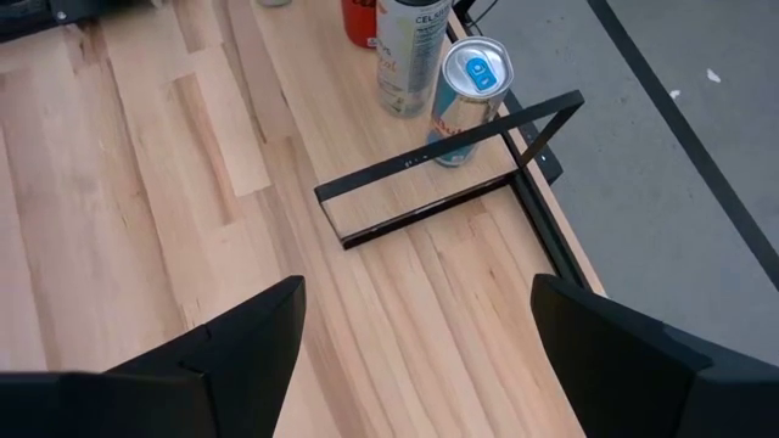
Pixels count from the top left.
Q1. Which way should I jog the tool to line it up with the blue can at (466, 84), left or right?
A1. right

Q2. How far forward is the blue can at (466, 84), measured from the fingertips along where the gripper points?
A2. about 20.3 cm

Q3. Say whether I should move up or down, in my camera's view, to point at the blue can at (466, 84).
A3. up

